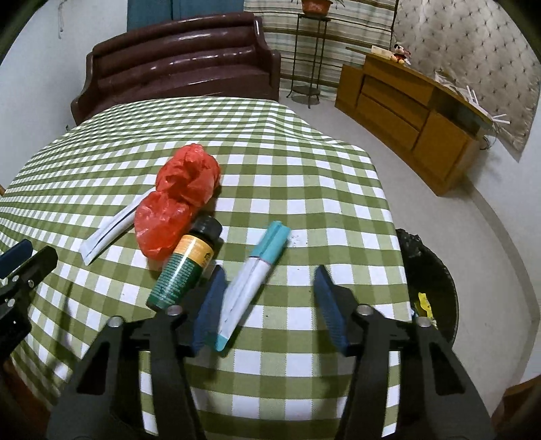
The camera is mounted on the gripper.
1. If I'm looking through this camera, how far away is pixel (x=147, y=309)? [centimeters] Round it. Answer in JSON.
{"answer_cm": 11}
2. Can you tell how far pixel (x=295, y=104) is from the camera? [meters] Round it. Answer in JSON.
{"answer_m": 1.77}
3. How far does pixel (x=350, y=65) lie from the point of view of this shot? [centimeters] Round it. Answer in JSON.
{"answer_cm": 154}
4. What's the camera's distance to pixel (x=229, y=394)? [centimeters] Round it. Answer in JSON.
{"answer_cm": 8}
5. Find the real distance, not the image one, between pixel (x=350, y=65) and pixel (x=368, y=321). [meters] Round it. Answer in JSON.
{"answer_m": 2.27}
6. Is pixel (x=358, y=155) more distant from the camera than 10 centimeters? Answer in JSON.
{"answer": true}
